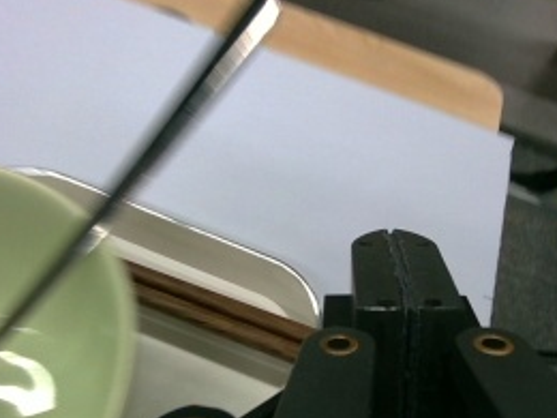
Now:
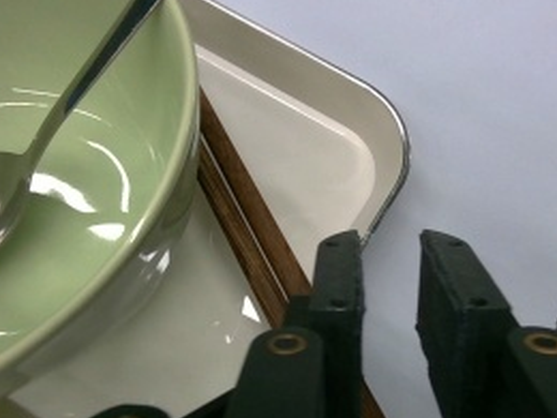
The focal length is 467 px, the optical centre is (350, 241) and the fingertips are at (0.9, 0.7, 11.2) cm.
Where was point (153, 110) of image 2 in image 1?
[82, 314]
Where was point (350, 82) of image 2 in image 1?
[261, 260]
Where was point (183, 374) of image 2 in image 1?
out of view
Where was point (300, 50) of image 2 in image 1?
[215, 236]
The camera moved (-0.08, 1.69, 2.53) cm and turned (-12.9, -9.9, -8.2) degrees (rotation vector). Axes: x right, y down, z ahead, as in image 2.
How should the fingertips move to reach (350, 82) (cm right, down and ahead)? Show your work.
Match in image 1: (261, 260)
Lens distortion: small
Corrected for the turn = (261, 260) rotated by (12.9, 9.9, 8.2) degrees = (348, 147)
Parallax in y = 147 - 82 = 65 px
Pixels from centre = 147 - 241 = -94 px
Depth = (focal length * move down - pixels from centre * move ahead) / parallax = (467 * 1.69 - (-94) * 2.53) / 65 = (789.23 - (-237.82)) / 65 = 1027.05 / 65 = 15.8 cm
Right of the camera = (x - centre x) * depth / focal length = (350 - 350) * 15.8 / 467 = 0.0 cm
Down from the camera = (y - centre y) * depth / focal length = (82 - 241) * 15.8 / 467 = -5.4 cm
Offset = (right, down, depth) - fingertips = (0.0, -5.4, 15.8) - (0.9, 0.7, 11.2) = (-0.9, -6.1, 4.6) cm
Between the fingers? no
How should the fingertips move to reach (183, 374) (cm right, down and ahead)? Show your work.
Match in image 1: out of view, so can't triangulate
Depth by eye ≈ 13.4 cm
Right of the camera = (x - centre x) * depth / focal length = (183 - 350) * 13.4 / 467 = -4.8 cm
Down from the camera = (y - centre y) * depth / focal length = (374 - 241) * 13.4 / 467 = 3.8 cm
Offset = (right, down, depth) - fingertips = (-4.8, 3.8, 13.4) - (0.9, 0.7, 11.2) = (-5.7, 3.1, 2.2) cm
Between the fingers? no
